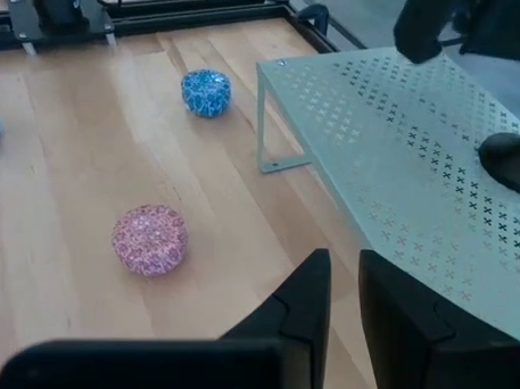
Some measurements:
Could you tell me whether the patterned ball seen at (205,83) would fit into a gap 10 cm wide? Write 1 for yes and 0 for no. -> 1
